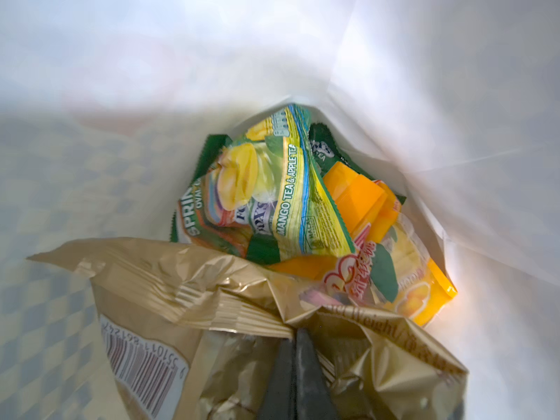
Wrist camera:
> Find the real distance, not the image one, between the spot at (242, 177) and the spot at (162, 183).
63 mm
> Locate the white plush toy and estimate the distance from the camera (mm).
I don't see any white plush toy in this image.
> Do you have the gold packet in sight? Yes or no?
yes
